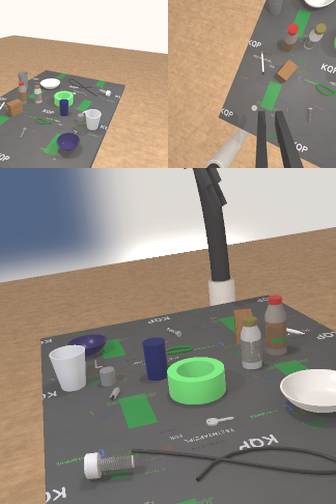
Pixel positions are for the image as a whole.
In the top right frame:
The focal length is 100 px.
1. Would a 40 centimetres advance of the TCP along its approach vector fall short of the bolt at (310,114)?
No.
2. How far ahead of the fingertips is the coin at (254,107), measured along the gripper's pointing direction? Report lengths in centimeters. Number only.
27.8
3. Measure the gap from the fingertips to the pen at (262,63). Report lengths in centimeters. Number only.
34.2
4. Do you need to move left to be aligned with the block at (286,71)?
No.
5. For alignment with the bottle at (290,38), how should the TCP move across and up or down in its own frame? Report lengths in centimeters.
right 8.8, then up 11.3
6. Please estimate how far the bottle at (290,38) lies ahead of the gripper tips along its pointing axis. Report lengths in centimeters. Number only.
26.0
